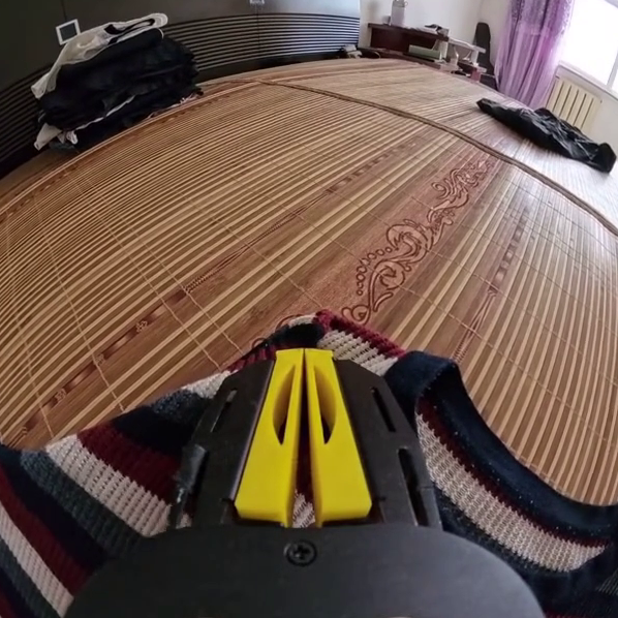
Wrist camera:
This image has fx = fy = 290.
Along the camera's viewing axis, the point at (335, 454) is 7.0 centimetres out.
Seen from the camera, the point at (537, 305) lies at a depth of 21.1 centimetres.
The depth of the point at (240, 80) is 63.5 centimetres.
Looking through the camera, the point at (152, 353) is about 18.0 centimetres away.
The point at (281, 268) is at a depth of 22.7 centimetres.
